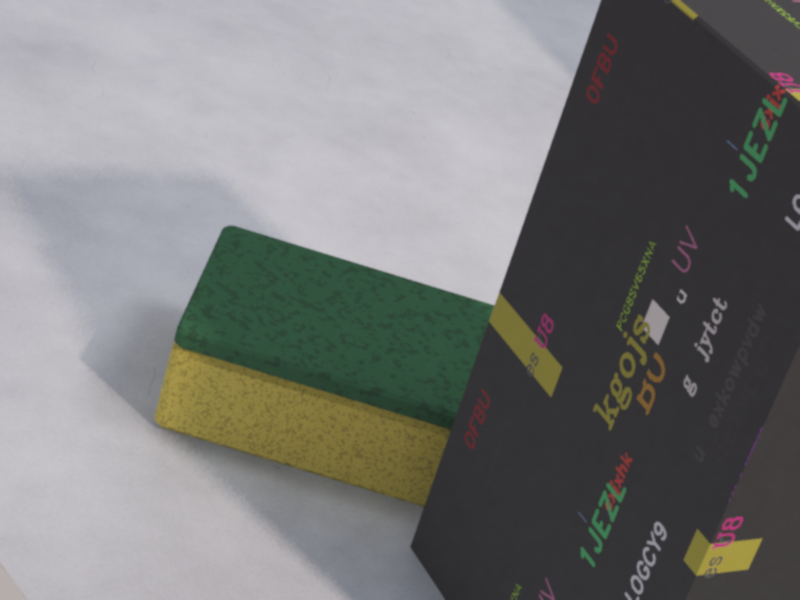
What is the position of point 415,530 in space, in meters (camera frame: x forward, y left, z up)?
(0.544, -0.004, -0.065)

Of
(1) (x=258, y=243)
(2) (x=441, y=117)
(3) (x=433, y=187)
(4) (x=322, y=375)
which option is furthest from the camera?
(2) (x=441, y=117)

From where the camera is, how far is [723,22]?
0.424 m

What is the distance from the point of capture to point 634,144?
0.443 metres

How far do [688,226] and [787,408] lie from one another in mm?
47

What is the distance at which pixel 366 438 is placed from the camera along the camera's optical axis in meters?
0.544

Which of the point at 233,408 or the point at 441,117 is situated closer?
the point at 233,408

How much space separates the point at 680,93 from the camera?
0.428 meters

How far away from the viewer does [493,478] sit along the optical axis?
498 mm

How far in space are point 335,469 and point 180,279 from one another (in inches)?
4.20

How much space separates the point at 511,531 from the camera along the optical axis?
19.34 inches

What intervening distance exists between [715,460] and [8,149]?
1.087 feet

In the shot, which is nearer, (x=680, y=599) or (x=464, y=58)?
(x=680, y=599)

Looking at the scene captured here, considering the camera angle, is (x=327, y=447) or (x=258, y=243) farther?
(x=258, y=243)

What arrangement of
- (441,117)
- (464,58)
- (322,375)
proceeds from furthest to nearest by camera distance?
(464,58) → (441,117) → (322,375)

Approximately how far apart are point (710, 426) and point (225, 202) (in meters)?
0.292

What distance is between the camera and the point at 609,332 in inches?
17.85

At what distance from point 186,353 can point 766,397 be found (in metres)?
0.191

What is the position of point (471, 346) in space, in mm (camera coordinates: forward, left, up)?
(570, -21, -14)

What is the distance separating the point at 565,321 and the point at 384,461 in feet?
0.324

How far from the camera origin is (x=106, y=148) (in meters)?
0.687

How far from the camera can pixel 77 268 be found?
614 millimetres

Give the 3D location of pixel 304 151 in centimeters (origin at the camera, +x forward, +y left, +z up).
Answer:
(72.7, 3.6, 5.6)
